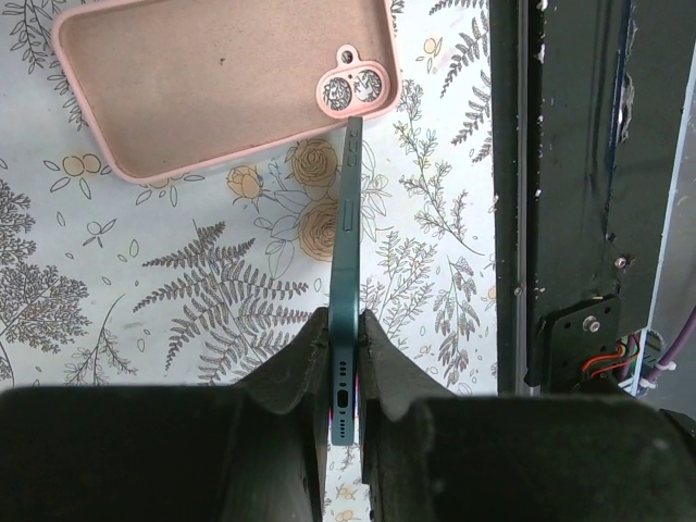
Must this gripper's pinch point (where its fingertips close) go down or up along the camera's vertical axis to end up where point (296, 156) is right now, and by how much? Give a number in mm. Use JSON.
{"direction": "up", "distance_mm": 79}

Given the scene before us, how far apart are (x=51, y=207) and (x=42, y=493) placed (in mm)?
220

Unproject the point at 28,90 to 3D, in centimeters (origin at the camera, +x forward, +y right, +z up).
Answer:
(18.6, -14.2, 7.7)

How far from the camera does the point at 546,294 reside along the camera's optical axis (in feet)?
1.08

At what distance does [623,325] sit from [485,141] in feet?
0.75

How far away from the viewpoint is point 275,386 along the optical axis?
80mm

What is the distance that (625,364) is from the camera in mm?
400

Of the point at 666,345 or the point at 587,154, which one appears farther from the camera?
the point at 666,345

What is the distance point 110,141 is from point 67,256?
0.07m

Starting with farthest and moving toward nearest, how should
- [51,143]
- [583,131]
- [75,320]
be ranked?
[583,131], [75,320], [51,143]

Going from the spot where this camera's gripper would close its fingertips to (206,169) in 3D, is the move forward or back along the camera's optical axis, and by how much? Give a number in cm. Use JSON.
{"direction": "forward", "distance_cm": 7.1}

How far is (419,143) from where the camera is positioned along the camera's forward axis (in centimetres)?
25.1

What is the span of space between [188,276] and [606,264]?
1.013 ft

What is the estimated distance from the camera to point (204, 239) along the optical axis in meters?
0.23

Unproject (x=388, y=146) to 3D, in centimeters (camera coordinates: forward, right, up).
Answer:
(24.6, 2.3, 6.9)

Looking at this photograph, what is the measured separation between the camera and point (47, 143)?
195 millimetres

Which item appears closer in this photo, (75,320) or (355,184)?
(355,184)

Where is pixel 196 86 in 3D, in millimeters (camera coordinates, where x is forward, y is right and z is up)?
(201, -73, 85)

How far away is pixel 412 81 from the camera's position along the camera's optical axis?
0.775 ft

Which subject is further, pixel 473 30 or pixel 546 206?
pixel 546 206

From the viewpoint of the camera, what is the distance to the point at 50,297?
0.724 ft

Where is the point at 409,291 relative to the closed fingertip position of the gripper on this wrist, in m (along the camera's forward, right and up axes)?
(0.141, 0.043, 0.001)

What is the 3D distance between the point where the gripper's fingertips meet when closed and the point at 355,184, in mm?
48

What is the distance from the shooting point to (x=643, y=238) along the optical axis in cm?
33.4

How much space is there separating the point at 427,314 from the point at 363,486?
0.16m

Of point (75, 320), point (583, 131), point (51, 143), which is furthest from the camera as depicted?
point (583, 131)

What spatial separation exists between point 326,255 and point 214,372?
0.10 m
